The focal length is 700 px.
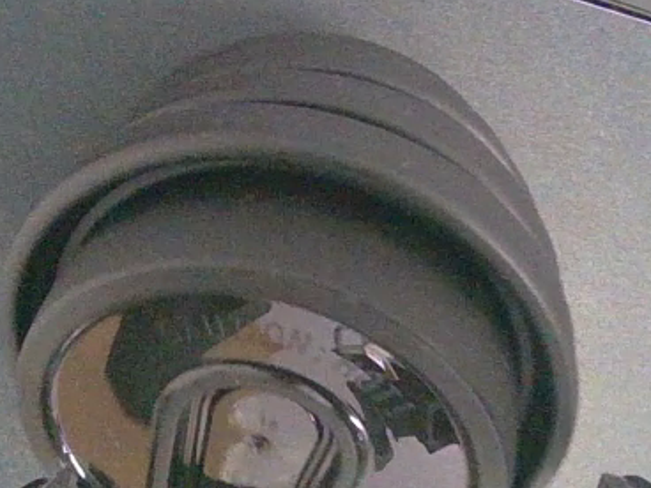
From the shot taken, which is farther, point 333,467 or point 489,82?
point 489,82

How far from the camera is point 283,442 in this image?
3.93 inches

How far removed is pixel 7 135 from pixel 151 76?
0.106 feet

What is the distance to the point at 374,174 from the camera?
8.9cm

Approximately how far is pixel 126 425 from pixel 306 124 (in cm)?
4.9

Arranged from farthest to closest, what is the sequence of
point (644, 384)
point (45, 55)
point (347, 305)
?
point (644, 384) > point (45, 55) > point (347, 305)

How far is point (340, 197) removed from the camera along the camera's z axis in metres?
0.091

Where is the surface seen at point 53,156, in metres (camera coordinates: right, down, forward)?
(-0.057, -0.018, 0.146)

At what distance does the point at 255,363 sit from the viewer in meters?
0.090

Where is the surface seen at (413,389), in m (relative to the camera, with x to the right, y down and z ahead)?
(0.011, 0.019, 0.089)

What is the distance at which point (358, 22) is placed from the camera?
0.152m

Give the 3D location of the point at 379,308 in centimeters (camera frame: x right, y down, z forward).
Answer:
(0.6, 0.8, 8.2)

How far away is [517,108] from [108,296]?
112mm

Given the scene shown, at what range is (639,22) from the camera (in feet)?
0.533

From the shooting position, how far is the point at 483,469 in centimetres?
9.2

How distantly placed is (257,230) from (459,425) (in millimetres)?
36

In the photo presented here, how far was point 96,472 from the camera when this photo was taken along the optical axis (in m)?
0.100

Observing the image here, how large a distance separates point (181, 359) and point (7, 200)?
7.8 cm

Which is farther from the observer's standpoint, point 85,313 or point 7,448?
point 7,448

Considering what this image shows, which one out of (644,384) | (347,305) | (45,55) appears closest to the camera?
(347,305)

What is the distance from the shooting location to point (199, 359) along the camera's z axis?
0.295ft

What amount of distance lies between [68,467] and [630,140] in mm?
144
